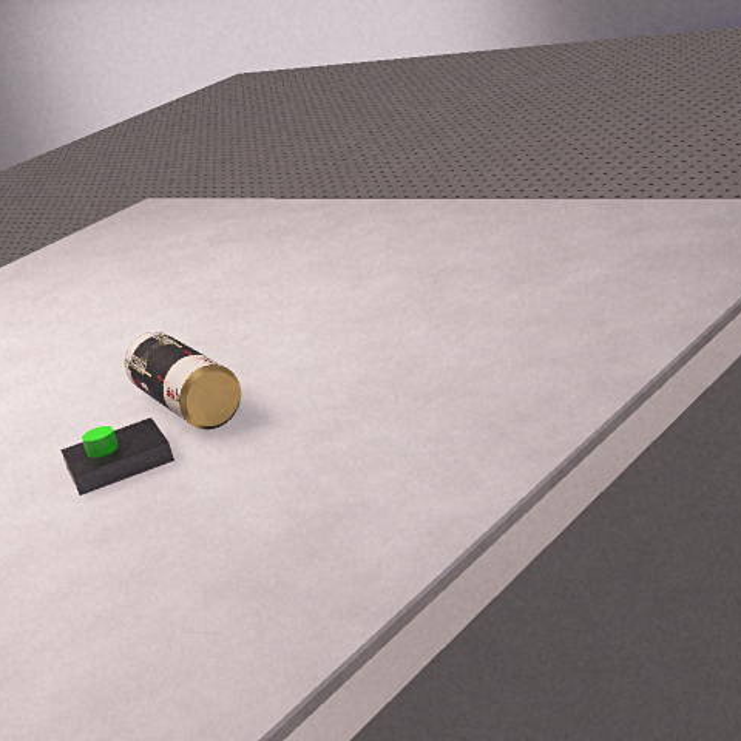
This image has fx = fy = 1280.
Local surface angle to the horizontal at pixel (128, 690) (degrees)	0 degrees
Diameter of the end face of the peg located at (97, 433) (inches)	1 in
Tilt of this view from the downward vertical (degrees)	68 degrees
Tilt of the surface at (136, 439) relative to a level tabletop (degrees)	0 degrees
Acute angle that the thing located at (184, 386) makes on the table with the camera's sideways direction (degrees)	59 degrees
